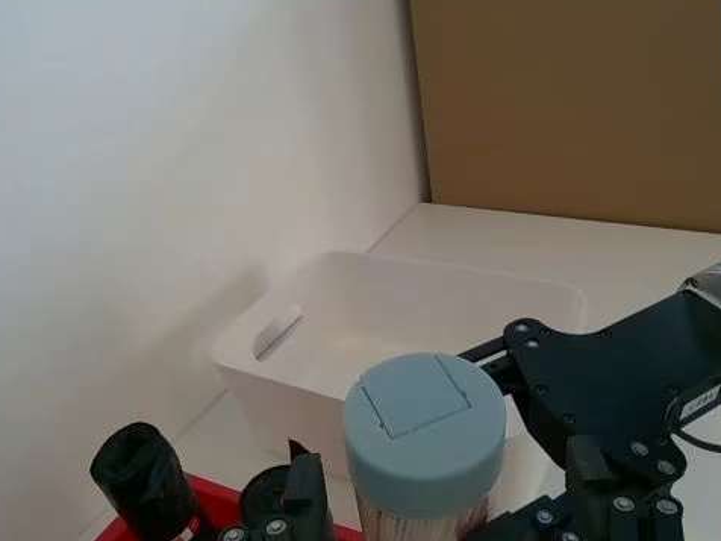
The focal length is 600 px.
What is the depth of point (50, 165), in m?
0.443
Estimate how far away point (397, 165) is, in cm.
91.2
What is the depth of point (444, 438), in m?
0.170
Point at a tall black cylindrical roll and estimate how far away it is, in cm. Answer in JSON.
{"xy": [137, 470], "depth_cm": 34.9}
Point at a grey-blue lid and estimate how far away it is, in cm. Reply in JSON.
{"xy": [426, 412], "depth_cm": 17.6}
